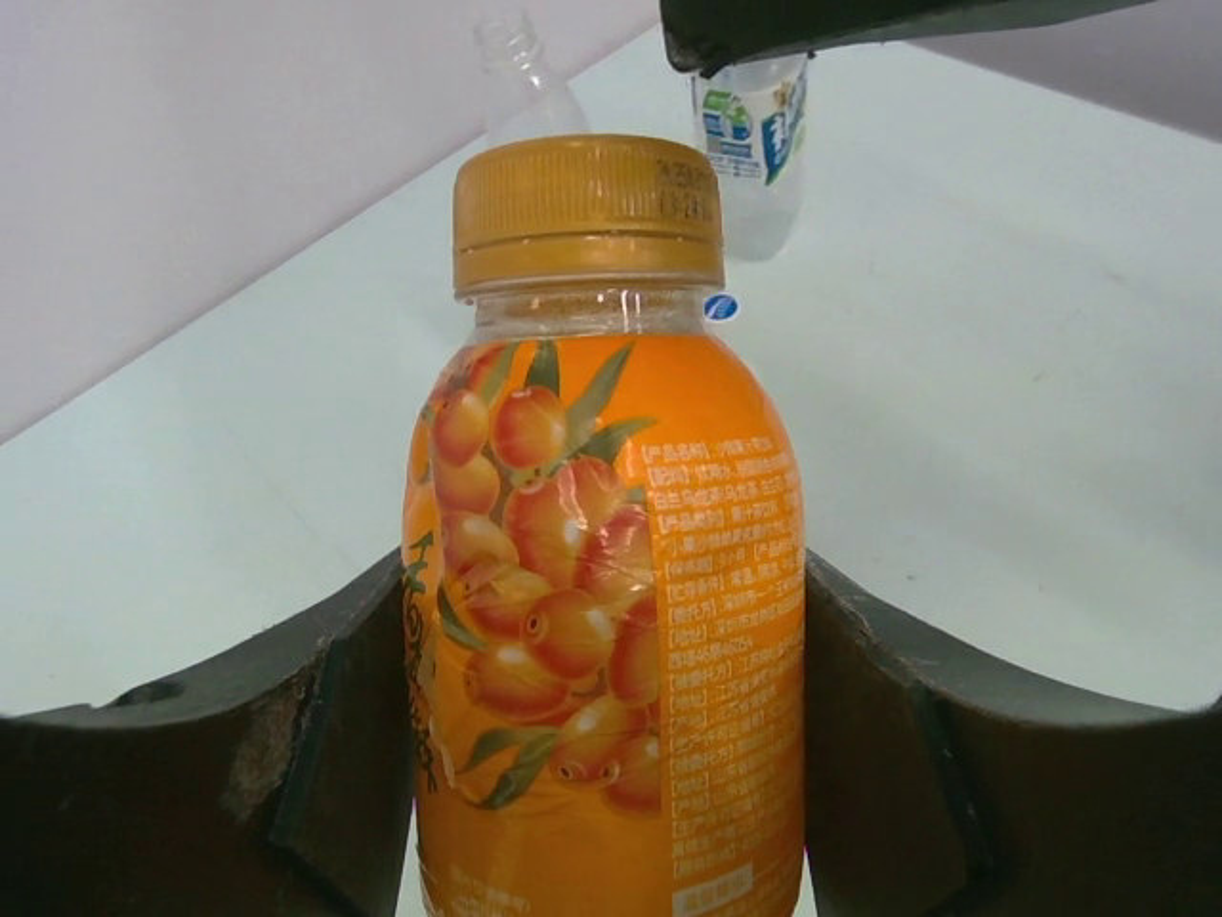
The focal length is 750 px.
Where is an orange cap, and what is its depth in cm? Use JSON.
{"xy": [554, 209], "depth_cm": 10.2}
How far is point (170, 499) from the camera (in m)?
0.535
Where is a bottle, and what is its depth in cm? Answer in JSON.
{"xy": [604, 616], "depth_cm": 9.0}
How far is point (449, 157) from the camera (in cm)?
71.0
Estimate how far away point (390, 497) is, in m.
0.499
